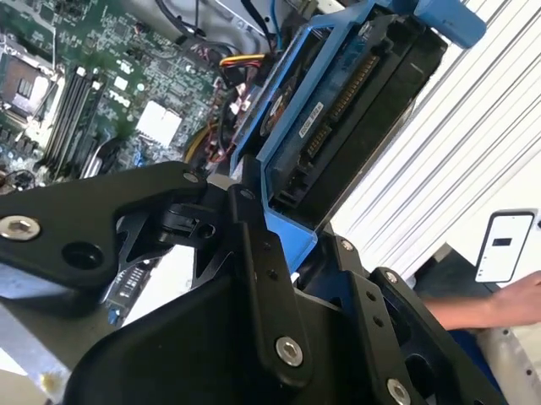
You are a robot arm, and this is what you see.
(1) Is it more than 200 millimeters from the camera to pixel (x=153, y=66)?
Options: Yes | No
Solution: Yes
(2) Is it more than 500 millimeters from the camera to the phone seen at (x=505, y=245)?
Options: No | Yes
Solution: Yes
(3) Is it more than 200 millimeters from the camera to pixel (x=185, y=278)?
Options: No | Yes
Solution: Yes
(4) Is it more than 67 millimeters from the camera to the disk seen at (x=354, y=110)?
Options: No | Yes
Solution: Yes
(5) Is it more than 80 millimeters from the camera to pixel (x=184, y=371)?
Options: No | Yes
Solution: No
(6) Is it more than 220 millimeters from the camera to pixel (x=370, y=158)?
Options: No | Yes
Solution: No
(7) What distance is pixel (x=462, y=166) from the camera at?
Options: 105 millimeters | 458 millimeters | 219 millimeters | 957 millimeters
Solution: 458 millimeters
